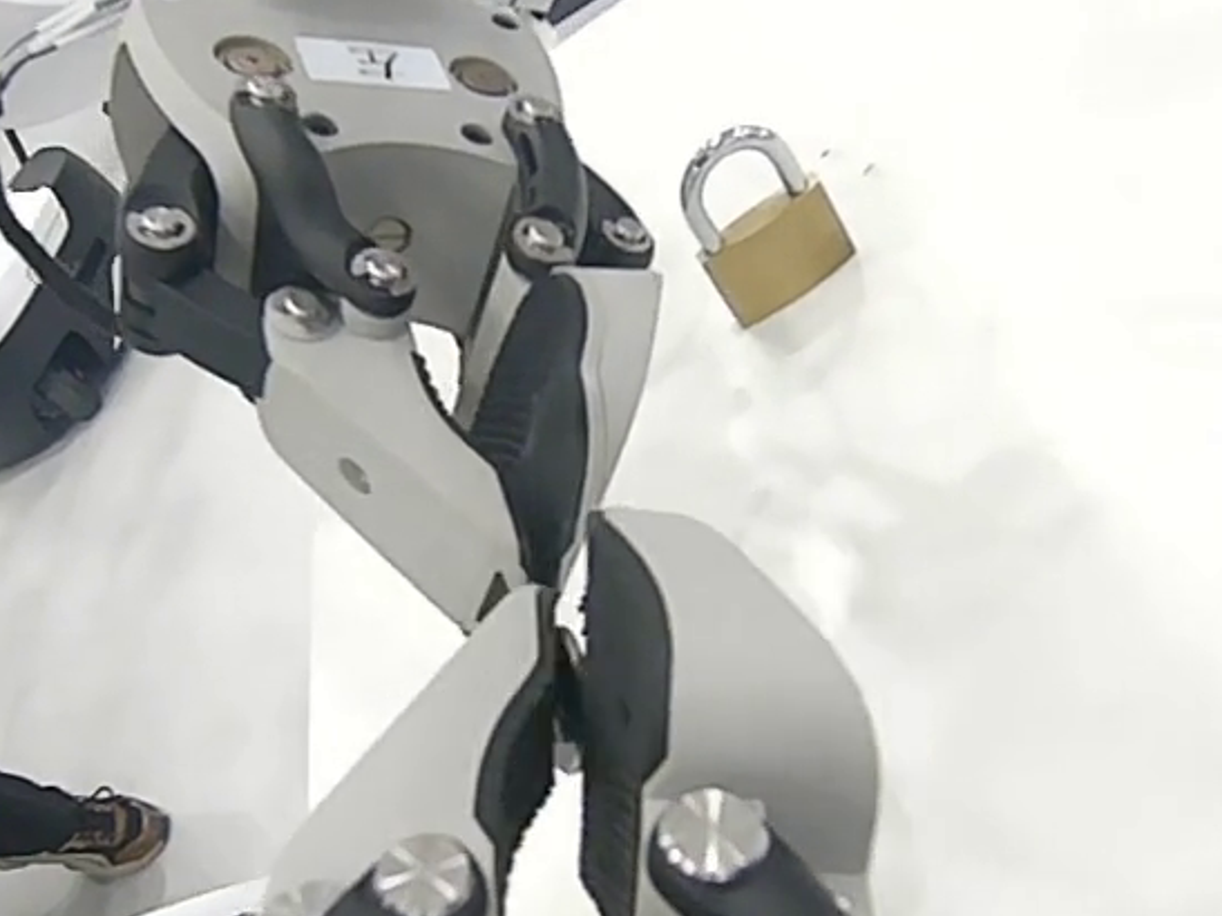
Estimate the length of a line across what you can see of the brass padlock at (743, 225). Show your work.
Physical span ≈ 4.1 cm
Endpoints: (700, 250), (818, 184)
Apparent span = √((818 − 700)² + (250 − 184)²) = 135 px
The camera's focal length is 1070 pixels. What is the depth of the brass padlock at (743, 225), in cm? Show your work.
Distance = focal length × physical span ÷ apparent span = 1070 × 4.1 ÷ 135 = 32.5 cm
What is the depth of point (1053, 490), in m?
0.271
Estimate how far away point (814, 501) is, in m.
0.312
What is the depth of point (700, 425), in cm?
35.4
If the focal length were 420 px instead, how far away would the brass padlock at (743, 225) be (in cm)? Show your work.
Distance = focal length × physical span ÷ apparent span = 420 × 4.1 ÷ 135 = 12.8 cm
